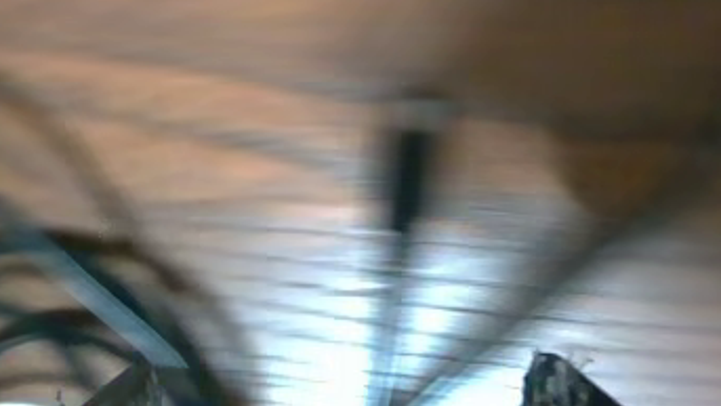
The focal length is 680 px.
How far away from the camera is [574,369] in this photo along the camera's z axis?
0.133 m

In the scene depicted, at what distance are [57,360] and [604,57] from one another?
14.9 centimetres

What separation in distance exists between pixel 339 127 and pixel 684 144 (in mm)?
64

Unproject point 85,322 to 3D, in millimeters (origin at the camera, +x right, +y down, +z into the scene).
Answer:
(-70, 30, 170)

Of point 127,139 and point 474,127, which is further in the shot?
point 127,139

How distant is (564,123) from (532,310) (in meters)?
0.036

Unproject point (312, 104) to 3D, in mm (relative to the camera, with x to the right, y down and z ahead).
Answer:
(-10, -20, 141)

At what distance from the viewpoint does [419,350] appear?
0.143 metres

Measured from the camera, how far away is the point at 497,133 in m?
0.130

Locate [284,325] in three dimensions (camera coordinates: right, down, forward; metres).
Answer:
(-0.017, 0.027, 0.152)

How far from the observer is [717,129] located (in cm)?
11.9

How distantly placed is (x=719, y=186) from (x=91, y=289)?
140 millimetres

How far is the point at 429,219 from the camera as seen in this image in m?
0.137

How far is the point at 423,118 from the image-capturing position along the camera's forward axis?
134 mm

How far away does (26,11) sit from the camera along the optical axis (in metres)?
0.159

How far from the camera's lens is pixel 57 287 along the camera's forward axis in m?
0.171

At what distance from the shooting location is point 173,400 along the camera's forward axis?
165mm

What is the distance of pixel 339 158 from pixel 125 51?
5.7 centimetres

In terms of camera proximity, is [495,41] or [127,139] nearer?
[495,41]

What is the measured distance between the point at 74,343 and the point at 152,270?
0.033m
